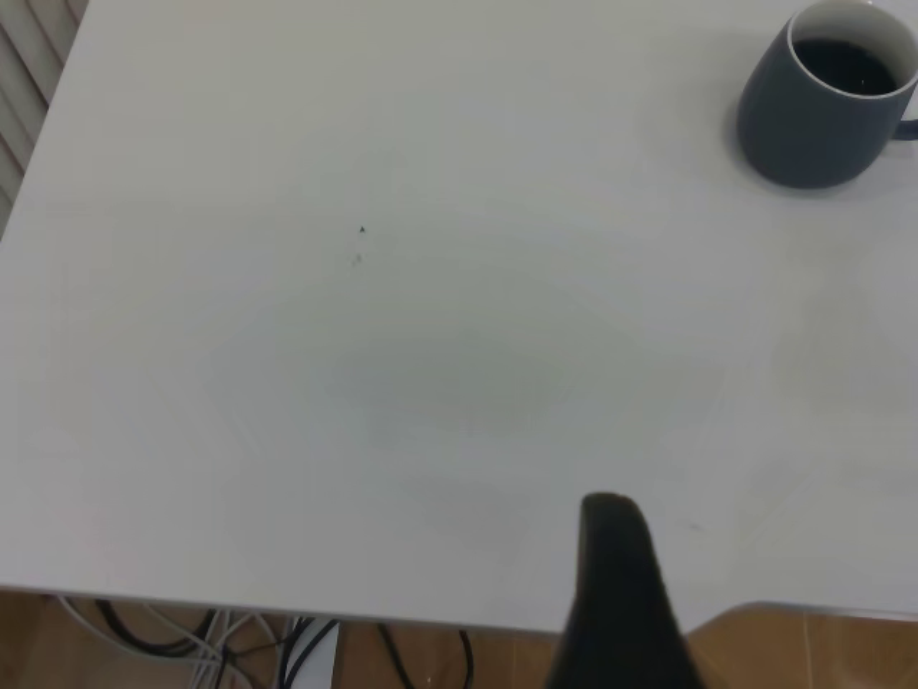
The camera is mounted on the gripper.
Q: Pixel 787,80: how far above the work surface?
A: 6.7cm
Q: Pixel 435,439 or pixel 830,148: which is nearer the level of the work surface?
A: Pixel 435,439
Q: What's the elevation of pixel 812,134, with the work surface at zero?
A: 4.8cm
